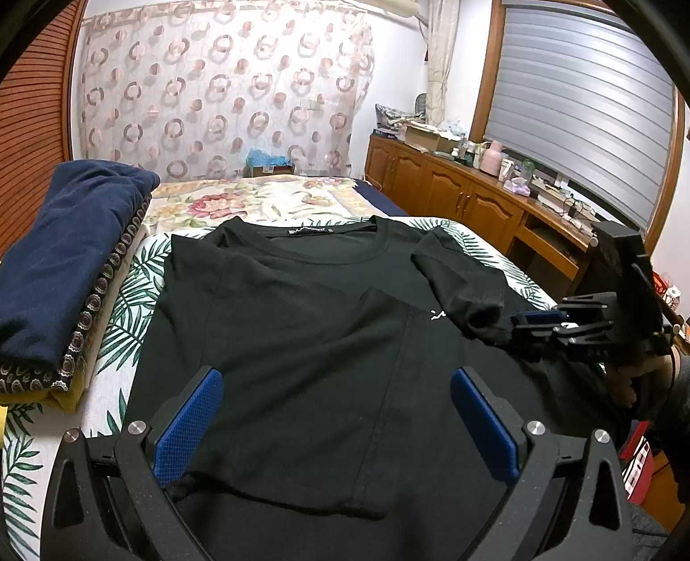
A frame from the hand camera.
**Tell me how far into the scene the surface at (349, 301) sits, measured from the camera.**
The surface at (349, 301) sits 252 mm from the camera.

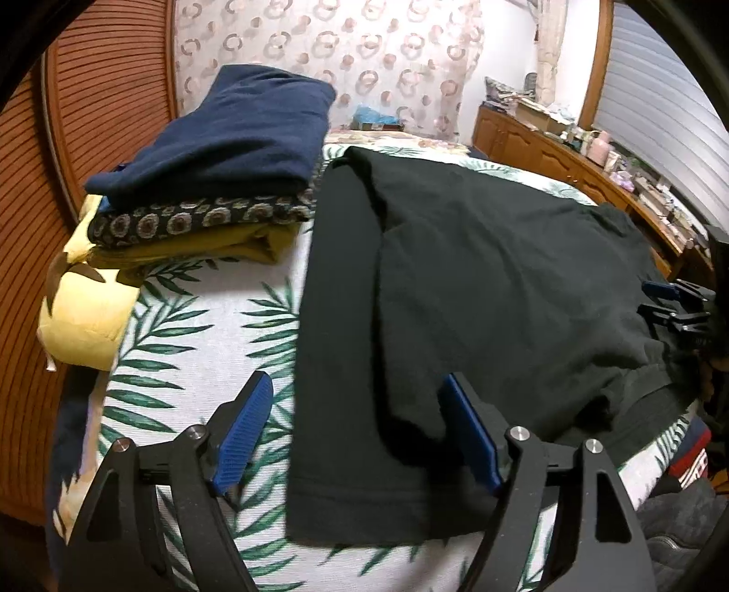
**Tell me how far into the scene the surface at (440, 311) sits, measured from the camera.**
The surface at (440, 311) sits 149 mm from the camera.

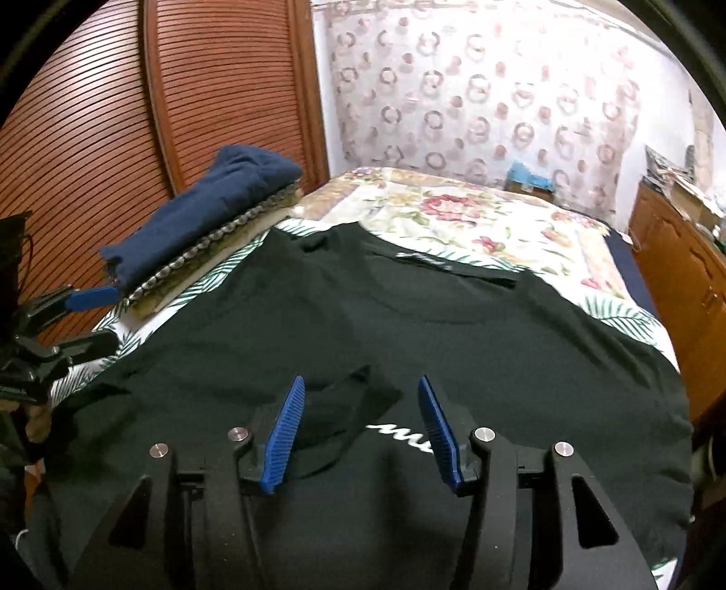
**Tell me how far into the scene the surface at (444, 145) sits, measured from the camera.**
The surface at (444, 145) sits 1690 mm from the camera.

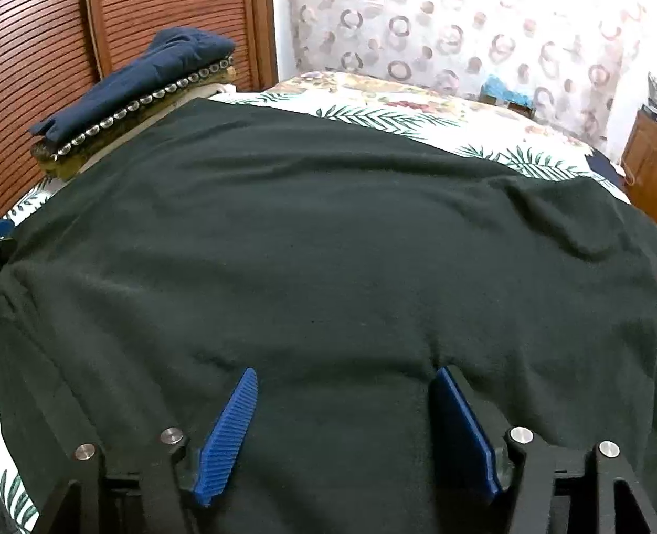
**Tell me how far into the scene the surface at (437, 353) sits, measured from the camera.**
The surface at (437, 353) sits 125 mm from the camera.

